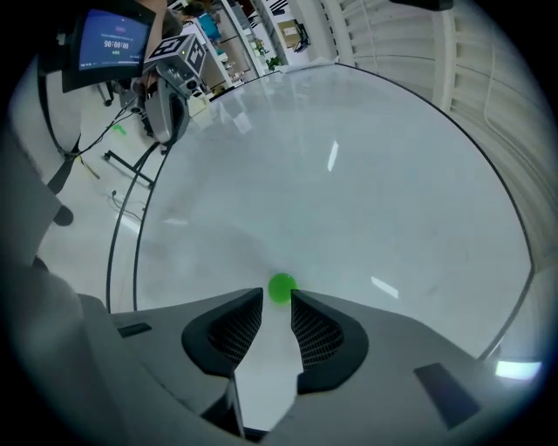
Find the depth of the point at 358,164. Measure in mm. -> 178 mm
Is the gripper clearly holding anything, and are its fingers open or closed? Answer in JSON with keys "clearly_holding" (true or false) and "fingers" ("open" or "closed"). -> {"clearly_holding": false, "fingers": "open"}
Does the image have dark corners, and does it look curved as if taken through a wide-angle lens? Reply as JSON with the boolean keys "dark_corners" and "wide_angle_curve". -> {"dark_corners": true, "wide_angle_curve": true}
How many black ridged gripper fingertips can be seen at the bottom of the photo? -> There are two black ridged fingertips.
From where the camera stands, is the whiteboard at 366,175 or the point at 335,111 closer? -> The whiteboard at 366,175
